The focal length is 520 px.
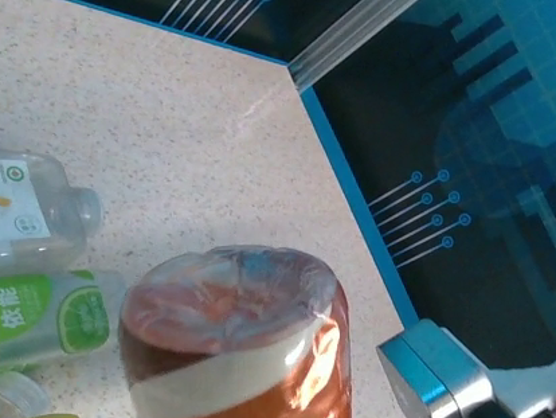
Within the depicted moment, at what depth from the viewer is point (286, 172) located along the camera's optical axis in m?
0.71

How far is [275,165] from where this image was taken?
0.70 m

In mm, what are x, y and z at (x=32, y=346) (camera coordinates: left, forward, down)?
(149, 330, 84)

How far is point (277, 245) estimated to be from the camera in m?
0.62

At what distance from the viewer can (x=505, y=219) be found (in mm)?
704

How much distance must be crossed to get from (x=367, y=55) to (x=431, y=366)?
737mm

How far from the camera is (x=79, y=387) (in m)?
0.39

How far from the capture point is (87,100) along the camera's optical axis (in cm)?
53.1

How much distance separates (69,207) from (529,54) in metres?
0.60

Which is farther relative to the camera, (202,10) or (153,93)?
(202,10)

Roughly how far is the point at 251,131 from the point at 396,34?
289mm

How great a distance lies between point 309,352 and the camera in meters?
0.12

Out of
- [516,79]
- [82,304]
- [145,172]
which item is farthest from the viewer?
[516,79]

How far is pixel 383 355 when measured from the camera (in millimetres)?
178

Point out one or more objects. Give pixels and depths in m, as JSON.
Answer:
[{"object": "green-label bottle", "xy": [23, 313], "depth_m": 0.331}]

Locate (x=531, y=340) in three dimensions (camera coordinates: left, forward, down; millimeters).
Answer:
(-352, 683, 182)

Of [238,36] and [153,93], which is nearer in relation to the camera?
[153,93]

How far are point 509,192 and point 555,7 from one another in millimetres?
244
